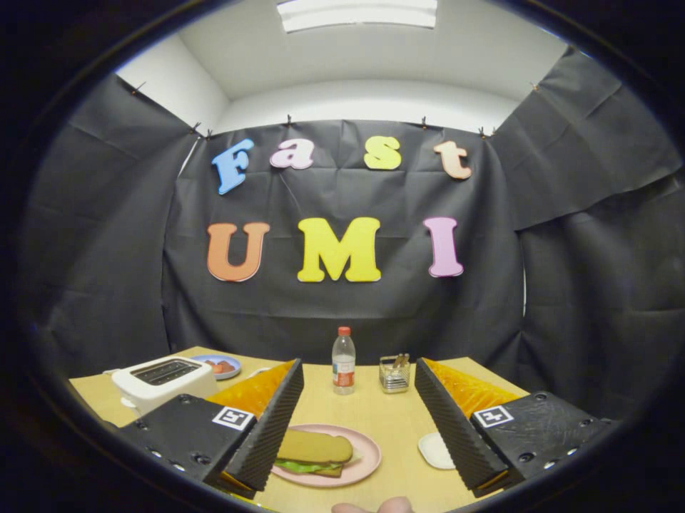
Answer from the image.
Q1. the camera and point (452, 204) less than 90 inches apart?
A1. yes

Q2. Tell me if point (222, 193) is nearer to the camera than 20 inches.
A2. no

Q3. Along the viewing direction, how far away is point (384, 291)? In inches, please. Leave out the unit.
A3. 37.2

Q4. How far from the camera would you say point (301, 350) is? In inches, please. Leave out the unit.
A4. 35.2

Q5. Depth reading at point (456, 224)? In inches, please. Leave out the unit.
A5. 38.3

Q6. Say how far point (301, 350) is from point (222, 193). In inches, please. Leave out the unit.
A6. 38.2

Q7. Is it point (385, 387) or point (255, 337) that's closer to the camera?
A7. point (385, 387)

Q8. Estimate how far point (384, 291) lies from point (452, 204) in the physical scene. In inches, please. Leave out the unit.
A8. 22.9

